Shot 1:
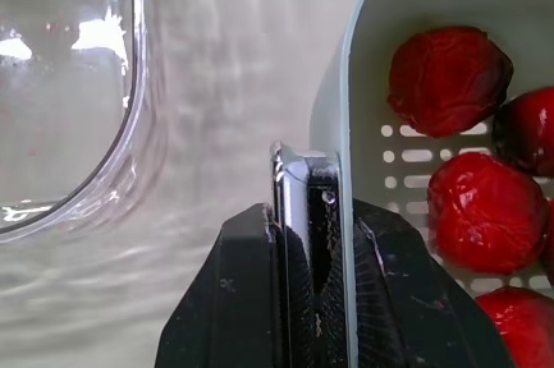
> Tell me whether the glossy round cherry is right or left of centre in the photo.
Right.
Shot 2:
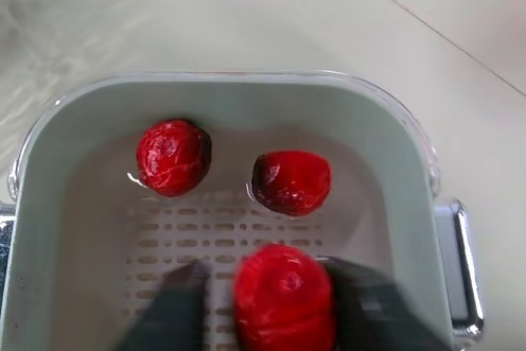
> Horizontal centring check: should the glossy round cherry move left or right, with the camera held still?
Right.
